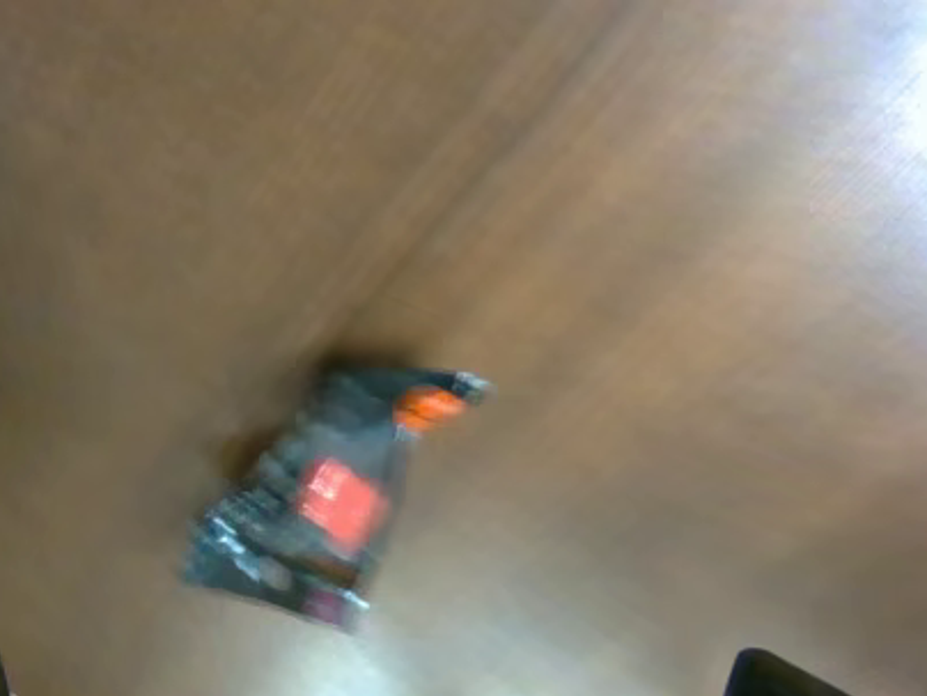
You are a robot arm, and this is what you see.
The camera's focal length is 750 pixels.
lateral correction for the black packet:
left
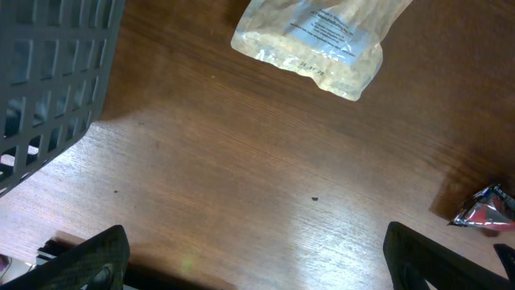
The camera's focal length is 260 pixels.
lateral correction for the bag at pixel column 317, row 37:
right
